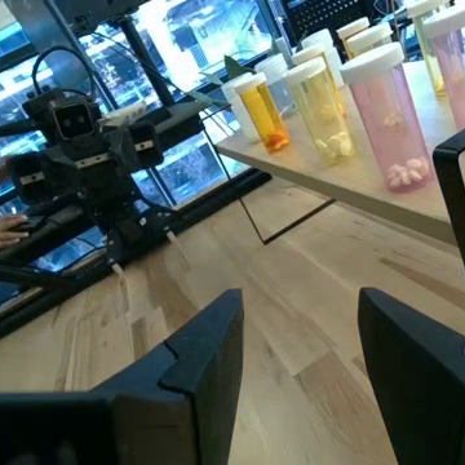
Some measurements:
Would the hand remain short of the white cap at pixel column 454, row 23 following a 60mm forward move along its axis?
1: Yes
2: No
1
Should the hand be moved left or right to match up with the pink bottle at pixel column 372, row 70?
1: left
2: right
2
If the hand keeps moving straight where it points, how far until the fingertips are level with the pink bottle at pixel column 372, row 70?
1: 191mm
2: 111mm
3: 565mm
4: 329mm
2
what correction lines the end effector up with the white cap at pixel column 454, row 23? horizontal and vertical
1: left: 82mm and down: 81mm
2: right: 82mm and down: 81mm
3: left: 82mm and up: 81mm
4: right: 82mm and up: 81mm
4
gripper cam: up or down to line up with the pink bottle at pixel column 372, row 70?
1: down
2: up
2
